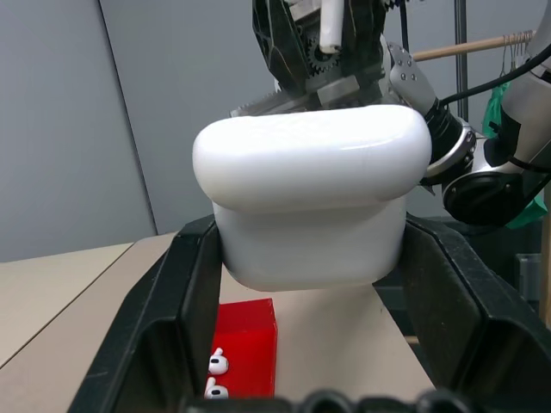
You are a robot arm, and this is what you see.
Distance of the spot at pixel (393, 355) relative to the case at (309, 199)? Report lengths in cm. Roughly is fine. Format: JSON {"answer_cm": 24}
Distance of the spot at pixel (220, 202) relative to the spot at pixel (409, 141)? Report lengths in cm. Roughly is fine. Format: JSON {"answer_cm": 4}
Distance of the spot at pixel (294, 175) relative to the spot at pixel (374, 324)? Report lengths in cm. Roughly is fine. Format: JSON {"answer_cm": 28}
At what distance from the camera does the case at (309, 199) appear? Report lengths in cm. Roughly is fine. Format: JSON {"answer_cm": 7}
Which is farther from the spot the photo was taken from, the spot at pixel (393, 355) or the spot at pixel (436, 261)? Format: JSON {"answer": "spot at pixel (393, 355)"}
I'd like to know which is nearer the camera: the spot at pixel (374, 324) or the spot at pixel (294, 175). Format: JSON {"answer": "spot at pixel (294, 175)"}
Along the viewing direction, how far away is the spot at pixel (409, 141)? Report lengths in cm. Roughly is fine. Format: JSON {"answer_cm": 7}
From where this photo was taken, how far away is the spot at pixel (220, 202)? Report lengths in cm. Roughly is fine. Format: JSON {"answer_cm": 8}
